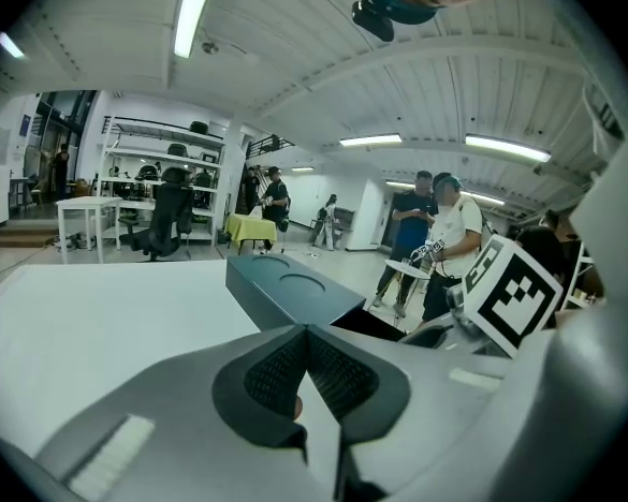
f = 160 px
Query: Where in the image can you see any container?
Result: [290, 294]
